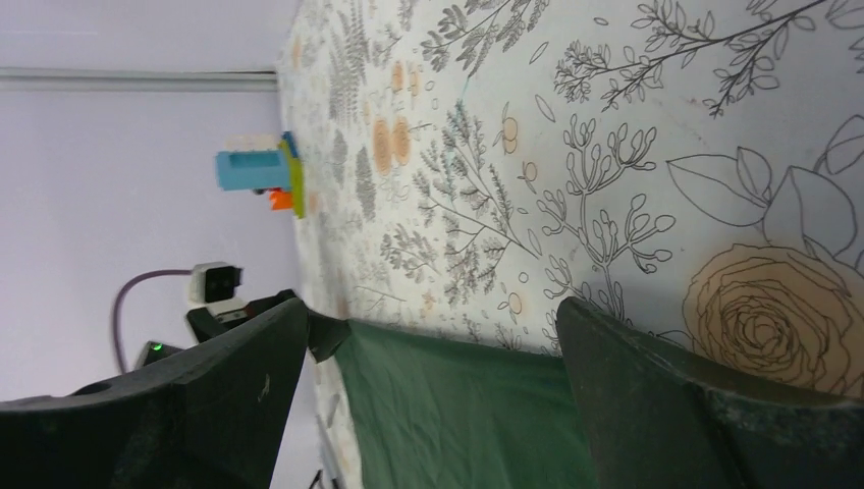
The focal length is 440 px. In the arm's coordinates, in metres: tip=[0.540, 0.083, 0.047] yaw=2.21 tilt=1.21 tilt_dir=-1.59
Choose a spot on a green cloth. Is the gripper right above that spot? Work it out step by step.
Green cloth: at (466, 415)
Where the gripper would land: (536, 284)
Gap right in the image ≈ -0.050 m
Gap up in the image ≈ -0.090 m
Image right, in the arm's axes = (cos(yaw), sin(yaw)) = (cos(2.21), sin(2.21)) = (-0.597, 0.803)
Image up, in the arm's axes = (-sin(yaw), cos(yaw)) = (-0.803, -0.597)
Move = gap right · image right + gap up · image up = -0.050 · (-0.597, 0.803) + (-0.090) · (-0.803, -0.597) = (0.102, 0.014) m
Goal = tip + move = (0.540, 0.083) + (0.102, 0.014) = (0.642, 0.097) m
Distance to move = √(0.102² + 0.014²) = 0.103 m
Lined up (within 0.02 m)? 0.103 ≥ 0.02, so no
